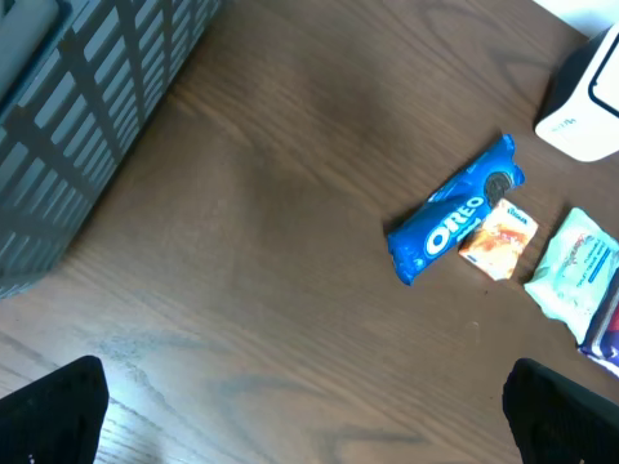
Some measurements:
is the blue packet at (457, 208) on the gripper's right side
Yes
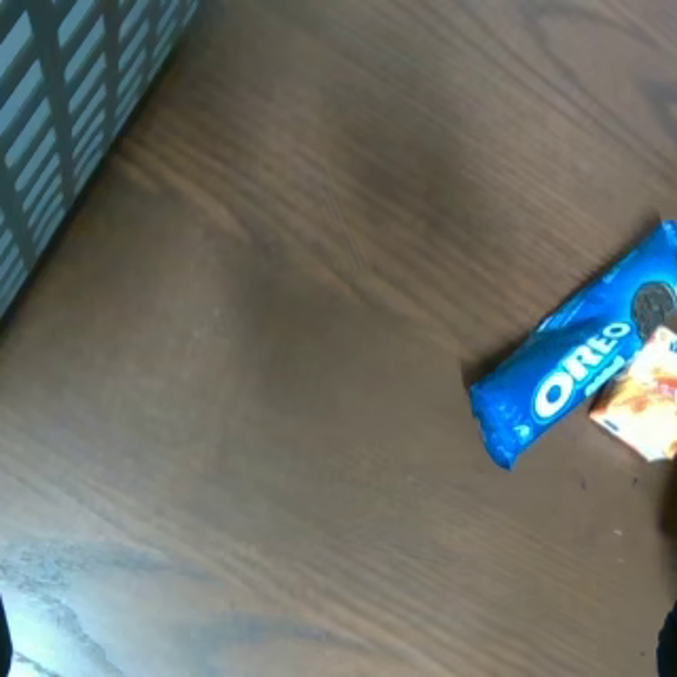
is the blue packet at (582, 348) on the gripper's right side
Yes
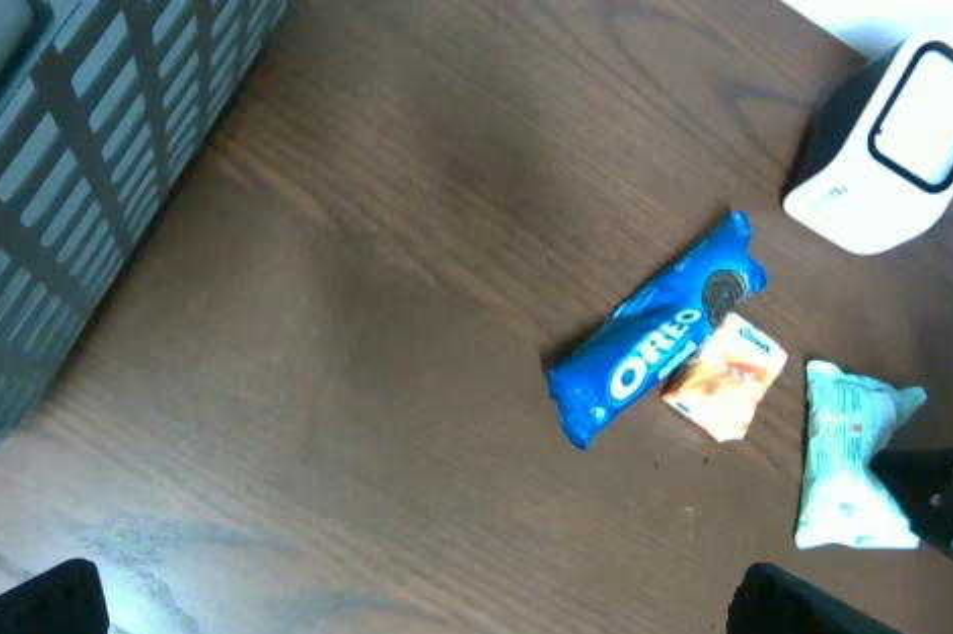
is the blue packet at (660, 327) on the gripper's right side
Yes
